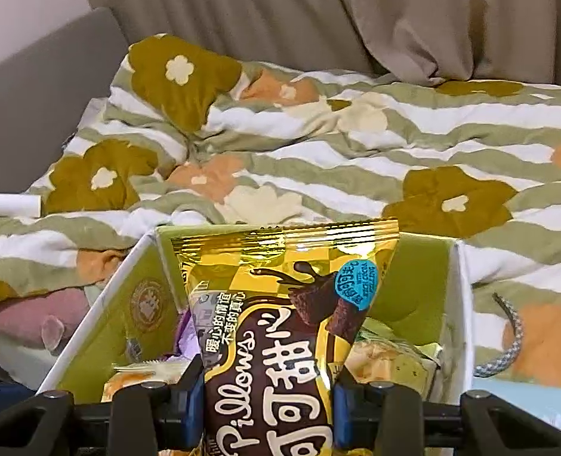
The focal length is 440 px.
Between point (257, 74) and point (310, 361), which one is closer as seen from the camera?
point (310, 361)

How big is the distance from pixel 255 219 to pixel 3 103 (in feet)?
2.655

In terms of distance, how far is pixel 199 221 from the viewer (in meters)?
0.779

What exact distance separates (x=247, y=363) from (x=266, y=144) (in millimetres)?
950

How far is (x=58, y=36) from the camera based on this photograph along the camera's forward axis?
1.187m

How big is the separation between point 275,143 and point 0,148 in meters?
0.739

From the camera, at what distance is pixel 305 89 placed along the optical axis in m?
1.165

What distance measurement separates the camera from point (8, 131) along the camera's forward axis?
1.041 meters

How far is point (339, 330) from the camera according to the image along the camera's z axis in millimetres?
119

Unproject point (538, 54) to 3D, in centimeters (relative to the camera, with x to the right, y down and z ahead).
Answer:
(73.8, -50.9, 105.0)

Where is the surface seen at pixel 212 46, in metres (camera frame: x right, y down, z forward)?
(-0.230, -0.632, 1.443)

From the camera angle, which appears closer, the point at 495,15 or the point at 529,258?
the point at 529,258

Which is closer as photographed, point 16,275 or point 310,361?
point 310,361

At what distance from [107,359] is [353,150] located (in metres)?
0.752

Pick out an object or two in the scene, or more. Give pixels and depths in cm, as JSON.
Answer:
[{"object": "striped flower quilt", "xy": [465, 161], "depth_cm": 83.8}]

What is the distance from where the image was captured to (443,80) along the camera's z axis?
113.3 centimetres

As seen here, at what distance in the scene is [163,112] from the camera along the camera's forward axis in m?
1.117

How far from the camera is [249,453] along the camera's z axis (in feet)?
0.329
